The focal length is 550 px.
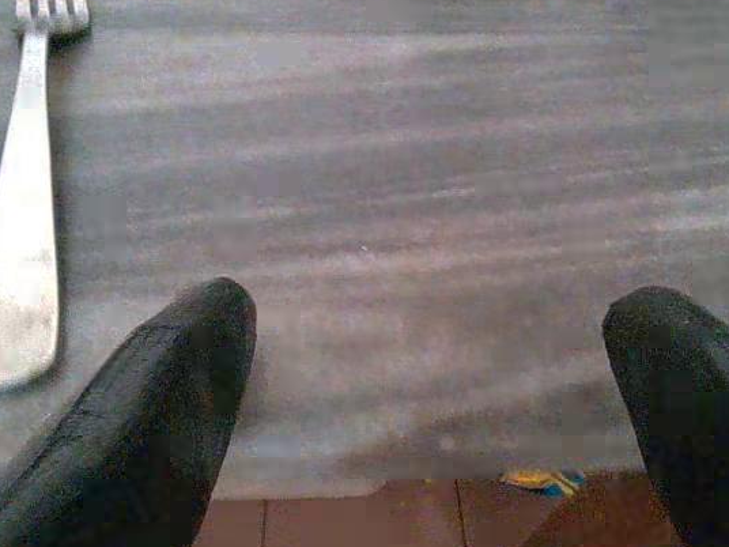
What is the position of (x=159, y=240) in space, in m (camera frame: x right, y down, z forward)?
(-0.045, -0.007, 0.121)

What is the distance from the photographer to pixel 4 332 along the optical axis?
0.332 ft

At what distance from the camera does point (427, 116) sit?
0.16 m

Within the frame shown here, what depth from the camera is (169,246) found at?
0.12 m

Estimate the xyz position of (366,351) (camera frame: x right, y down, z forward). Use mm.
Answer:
(0, 15, 106)

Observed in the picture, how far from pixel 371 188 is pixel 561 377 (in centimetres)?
6.4

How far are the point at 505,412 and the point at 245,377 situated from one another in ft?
0.16

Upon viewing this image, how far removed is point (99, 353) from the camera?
10.1 centimetres

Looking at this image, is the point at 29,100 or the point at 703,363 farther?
the point at 29,100

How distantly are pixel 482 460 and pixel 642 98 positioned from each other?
13.8 cm

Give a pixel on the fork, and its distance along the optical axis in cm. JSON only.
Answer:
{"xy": [14, 229], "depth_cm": 11.6}

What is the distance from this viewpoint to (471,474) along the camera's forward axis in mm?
96

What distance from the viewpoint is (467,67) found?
17.8 centimetres

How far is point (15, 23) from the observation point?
0.17 m

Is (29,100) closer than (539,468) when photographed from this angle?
No

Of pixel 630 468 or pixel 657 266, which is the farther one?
pixel 657 266

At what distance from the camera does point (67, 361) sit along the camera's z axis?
0.10m

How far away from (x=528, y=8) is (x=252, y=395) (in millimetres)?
190
